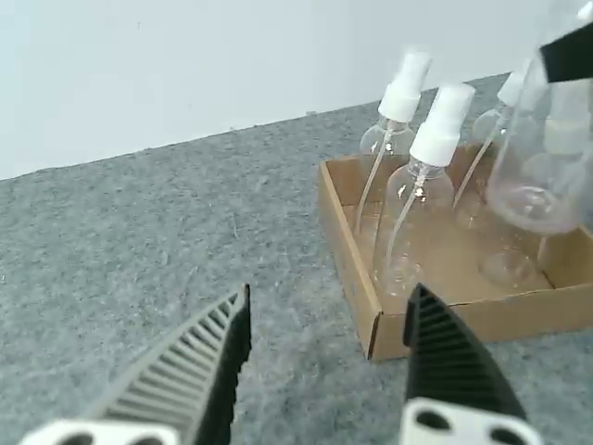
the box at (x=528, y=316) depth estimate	28.6 cm
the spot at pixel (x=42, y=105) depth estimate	49.2 cm
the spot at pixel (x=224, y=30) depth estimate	50.6 cm
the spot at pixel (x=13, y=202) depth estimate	48.3 cm
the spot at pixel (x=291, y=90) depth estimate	58.6 cm
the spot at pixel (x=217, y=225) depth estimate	42.7 cm
